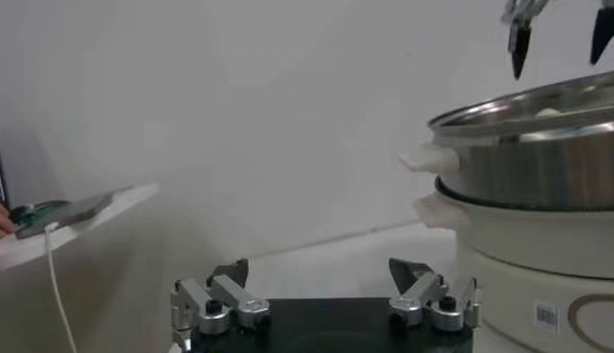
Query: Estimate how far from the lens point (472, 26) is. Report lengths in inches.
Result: 25.0 inches.
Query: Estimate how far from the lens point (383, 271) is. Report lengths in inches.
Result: 21.5 inches.
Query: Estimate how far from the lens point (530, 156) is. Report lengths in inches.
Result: 10.3 inches.
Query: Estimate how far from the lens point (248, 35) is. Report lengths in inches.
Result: 25.7 inches.
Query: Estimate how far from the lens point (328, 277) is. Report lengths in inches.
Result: 22.5 inches.
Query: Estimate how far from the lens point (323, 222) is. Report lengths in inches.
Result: 28.3 inches.
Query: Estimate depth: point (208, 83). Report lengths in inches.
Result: 26.5 inches.
